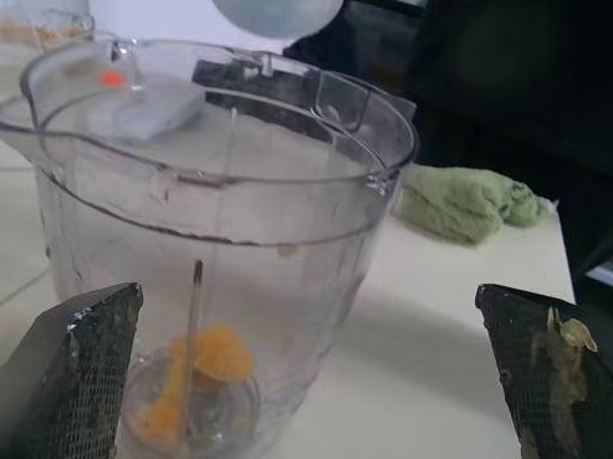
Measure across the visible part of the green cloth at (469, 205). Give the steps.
Real size ≈ 7.3 cm
Edges: (466, 244), (473, 170)
Size in the image = √((473 − 466)² + (244 − 170)²) = 74 px
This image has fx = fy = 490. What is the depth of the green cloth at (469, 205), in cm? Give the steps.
Distance from the camera = focal length × real size ÷ size in the image = 490 × 7.3 ÷ 74 = 48.3 cm
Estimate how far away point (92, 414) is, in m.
0.074
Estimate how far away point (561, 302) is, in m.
0.078
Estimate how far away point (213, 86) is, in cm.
21.7
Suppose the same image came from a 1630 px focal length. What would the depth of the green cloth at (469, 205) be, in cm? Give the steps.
Distance from the camera = focal length × real size ÷ size in the image = 1630 × 7.3 ÷ 74 = 160.8 cm
